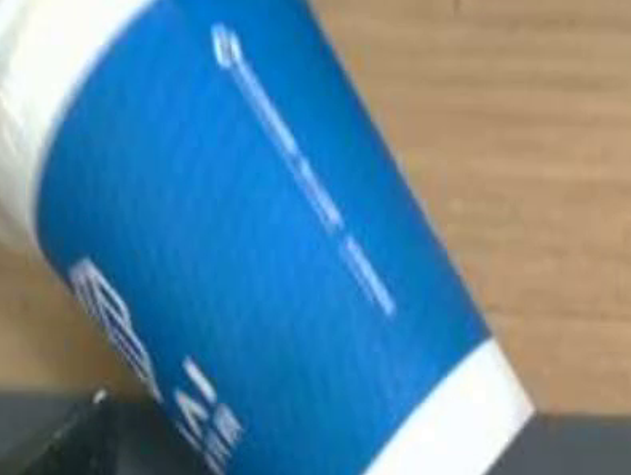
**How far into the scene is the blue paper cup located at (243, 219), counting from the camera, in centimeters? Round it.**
Roughly 16 centimeters.

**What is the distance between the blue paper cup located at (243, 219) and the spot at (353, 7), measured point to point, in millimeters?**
Roughly 162 millimeters.

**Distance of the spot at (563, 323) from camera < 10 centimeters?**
No.

